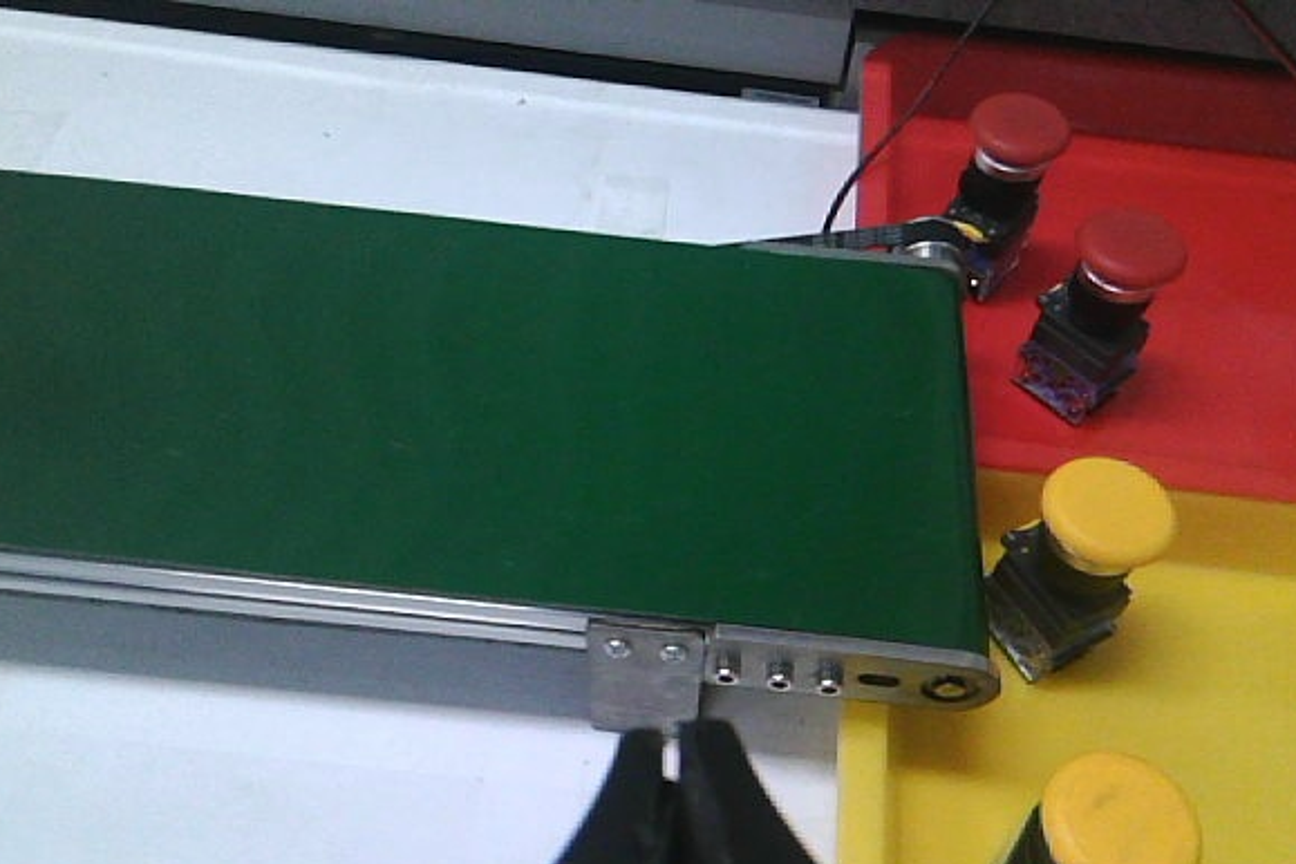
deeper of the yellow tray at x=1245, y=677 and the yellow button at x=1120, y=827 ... The yellow tray
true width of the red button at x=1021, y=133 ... 3.6 centimeters
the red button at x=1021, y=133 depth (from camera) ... 41.5 centimeters
